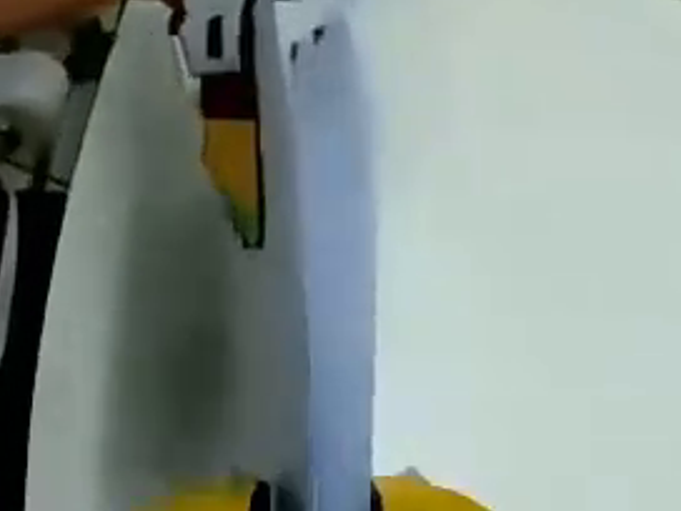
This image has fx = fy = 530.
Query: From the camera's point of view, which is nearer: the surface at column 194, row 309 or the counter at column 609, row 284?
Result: surface at column 194, row 309
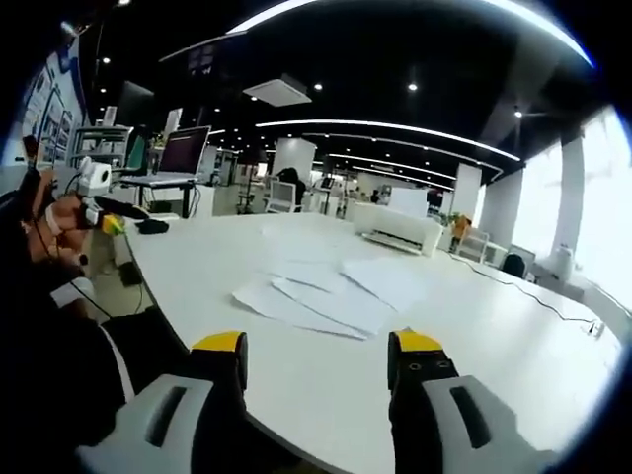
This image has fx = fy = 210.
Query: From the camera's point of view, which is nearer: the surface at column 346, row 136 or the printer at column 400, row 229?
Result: printer at column 400, row 229
